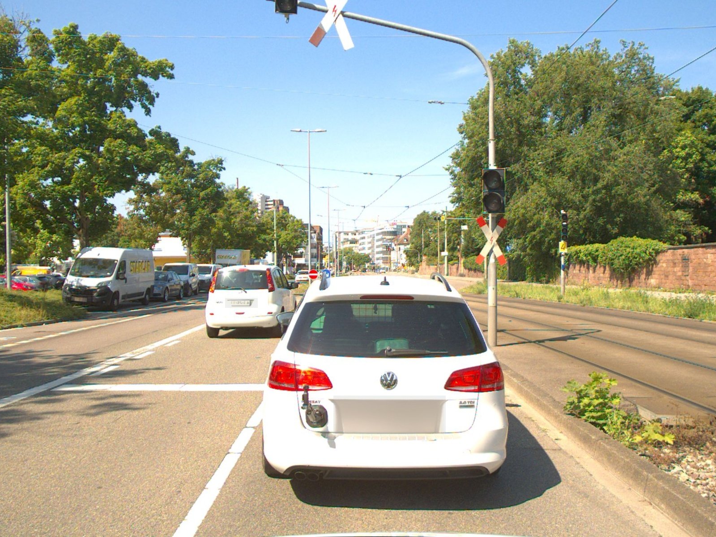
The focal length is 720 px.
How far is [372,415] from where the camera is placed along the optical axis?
4.55m

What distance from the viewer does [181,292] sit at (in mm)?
39285

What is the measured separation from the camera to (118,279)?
97.1 feet

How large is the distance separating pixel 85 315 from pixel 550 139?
3672 centimetres

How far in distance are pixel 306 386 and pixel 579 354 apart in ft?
25.6

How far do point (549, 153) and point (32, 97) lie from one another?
36335mm

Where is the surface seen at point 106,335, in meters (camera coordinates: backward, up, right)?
(-16.74, -1.48, -5.78)

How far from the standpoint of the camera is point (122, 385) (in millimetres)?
9481

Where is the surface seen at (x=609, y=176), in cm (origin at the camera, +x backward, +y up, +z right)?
(-4851, 597, 1699)

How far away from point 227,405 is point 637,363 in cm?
574

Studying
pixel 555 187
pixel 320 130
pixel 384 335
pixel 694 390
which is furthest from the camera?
pixel 555 187

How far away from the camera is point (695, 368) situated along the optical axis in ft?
31.4

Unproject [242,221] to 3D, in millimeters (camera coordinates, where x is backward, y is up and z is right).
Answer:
(-62994, 3872, -10044)

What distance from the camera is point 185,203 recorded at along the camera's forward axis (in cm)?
5463

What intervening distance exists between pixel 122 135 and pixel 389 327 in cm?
3177

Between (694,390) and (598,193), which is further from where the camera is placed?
(598,193)

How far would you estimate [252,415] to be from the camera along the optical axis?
24.4 feet

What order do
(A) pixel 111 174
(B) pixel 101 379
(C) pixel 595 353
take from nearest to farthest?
(B) pixel 101 379, (C) pixel 595 353, (A) pixel 111 174

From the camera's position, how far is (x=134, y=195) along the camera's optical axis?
45.2 meters

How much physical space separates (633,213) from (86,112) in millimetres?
38216

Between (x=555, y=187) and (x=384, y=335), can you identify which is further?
(x=555, y=187)

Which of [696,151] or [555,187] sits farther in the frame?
[696,151]

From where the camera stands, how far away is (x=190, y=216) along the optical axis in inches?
1806
